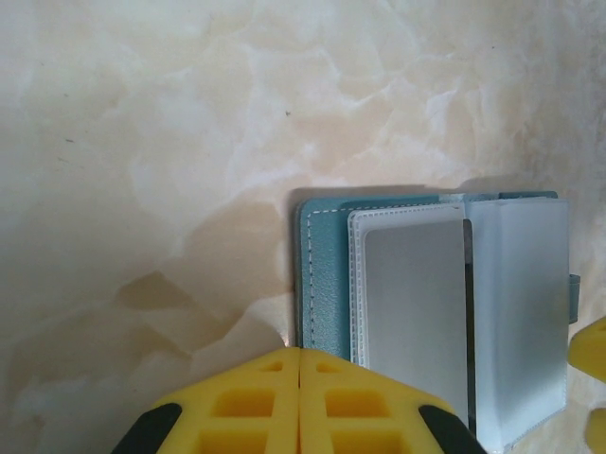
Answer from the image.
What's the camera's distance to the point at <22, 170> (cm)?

Around 6.1 cm.

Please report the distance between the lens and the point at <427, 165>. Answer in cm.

It's 12.8 cm away.

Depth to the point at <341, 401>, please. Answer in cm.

7.1 cm, roughly.

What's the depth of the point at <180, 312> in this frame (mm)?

It's 78 mm away.

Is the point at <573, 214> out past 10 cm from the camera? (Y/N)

Y.

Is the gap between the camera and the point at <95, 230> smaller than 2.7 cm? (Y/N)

N.

